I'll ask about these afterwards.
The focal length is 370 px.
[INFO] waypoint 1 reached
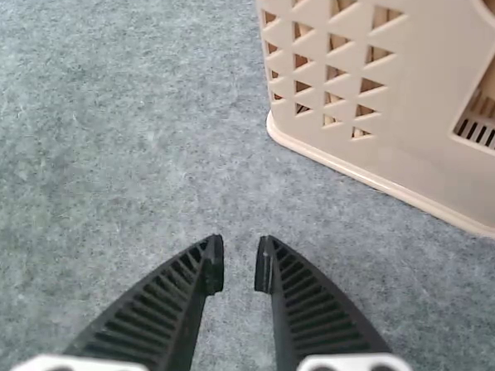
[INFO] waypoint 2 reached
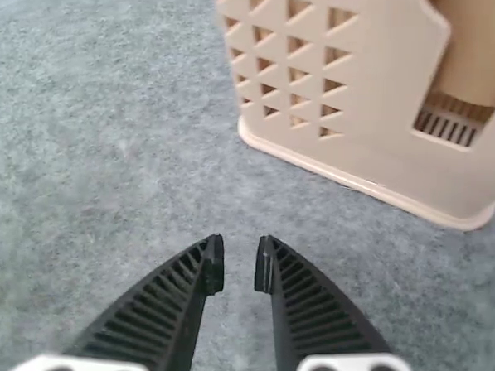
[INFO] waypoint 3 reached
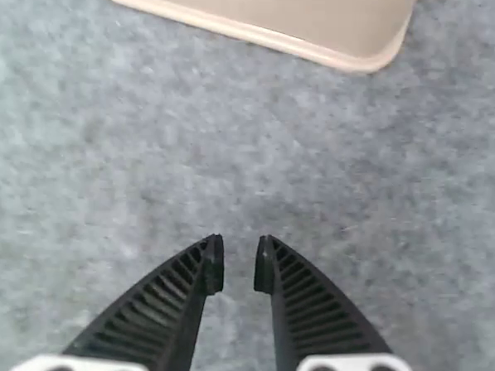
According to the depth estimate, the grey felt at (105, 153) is 16.0 cm from the camera.
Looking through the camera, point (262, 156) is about 15.6 cm away.
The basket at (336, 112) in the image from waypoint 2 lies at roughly 16.3 cm from the camera.
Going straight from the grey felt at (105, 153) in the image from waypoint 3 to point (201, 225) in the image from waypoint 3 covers 5.2 cm.
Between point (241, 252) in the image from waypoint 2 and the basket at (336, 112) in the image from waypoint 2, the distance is 8.3 cm.
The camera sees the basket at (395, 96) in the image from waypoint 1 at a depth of 14.4 cm.
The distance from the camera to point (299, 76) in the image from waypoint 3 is 16.3 cm.
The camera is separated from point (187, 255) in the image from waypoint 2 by 11.9 cm.
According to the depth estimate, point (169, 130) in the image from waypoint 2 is 23.6 cm from the camera.
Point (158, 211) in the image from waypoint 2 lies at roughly 20.7 cm from the camera.
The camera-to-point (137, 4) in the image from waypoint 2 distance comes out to 30.8 cm.
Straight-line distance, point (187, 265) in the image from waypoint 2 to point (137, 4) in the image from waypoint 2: 26.7 cm.
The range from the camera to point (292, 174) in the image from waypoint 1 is 20.8 cm.
